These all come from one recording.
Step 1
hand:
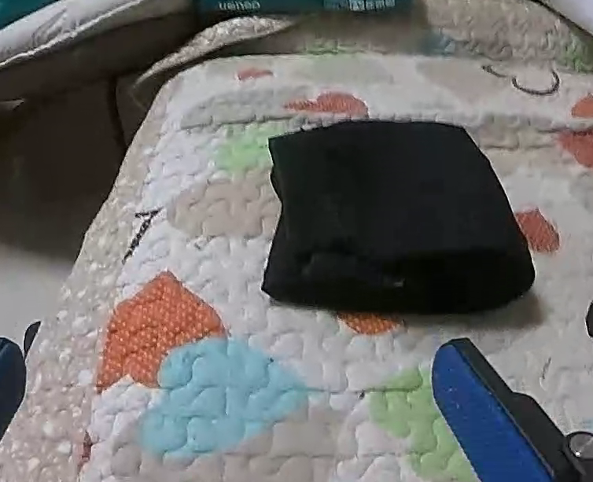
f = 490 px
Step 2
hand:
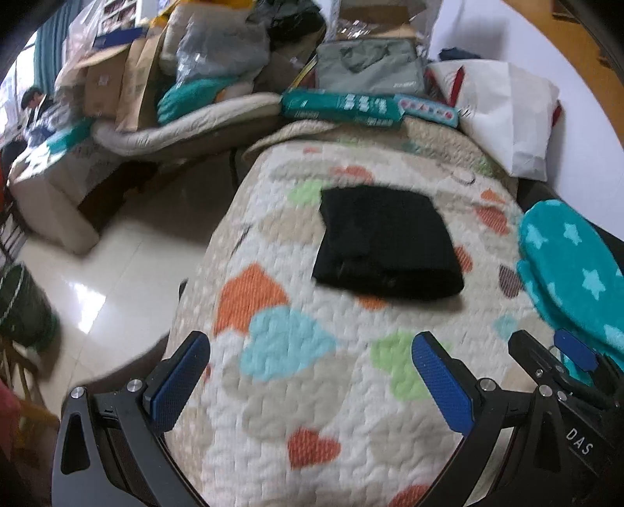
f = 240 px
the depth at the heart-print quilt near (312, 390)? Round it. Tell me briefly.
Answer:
20 centimeters.
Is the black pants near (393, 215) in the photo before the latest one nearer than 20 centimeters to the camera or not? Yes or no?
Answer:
no
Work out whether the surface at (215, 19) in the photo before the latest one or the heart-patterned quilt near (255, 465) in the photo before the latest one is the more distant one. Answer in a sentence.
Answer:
The surface at (215, 19) in the photo before the latest one is the more distant one.
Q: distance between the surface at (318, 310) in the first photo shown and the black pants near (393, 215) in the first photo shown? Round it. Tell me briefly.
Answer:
Just about 8 centimeters.
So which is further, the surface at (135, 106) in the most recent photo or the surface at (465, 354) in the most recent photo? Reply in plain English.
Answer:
The surface at (135, 106) in the most recent photo, by depth.
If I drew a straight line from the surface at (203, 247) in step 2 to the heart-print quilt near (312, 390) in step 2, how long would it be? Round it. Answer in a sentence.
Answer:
They're about 71 centimeters apart.
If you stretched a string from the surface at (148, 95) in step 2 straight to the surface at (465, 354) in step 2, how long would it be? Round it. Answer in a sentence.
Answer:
It's about 97 centimeters.
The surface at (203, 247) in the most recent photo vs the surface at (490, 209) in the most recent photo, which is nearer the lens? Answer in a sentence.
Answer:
That's the surface at (490, 209) in the most recent photo.
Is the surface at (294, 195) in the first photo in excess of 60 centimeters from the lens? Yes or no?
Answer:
no
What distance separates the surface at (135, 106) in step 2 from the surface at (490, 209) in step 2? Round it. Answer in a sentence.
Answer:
My estimate is 101 centimeters.
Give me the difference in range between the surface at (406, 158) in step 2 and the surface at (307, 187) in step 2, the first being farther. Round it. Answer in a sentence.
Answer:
That's about 12 centimeters.
